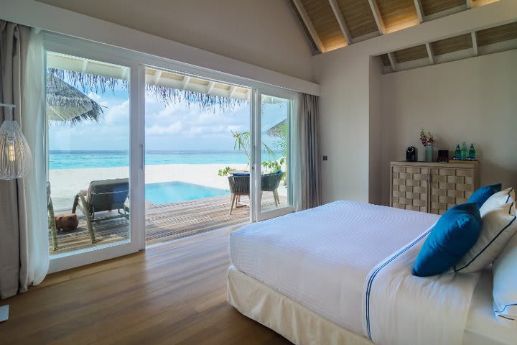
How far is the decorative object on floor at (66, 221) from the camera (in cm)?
280.7
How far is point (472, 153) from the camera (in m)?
3.967
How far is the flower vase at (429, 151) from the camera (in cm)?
432.8
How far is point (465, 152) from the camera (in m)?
4.055
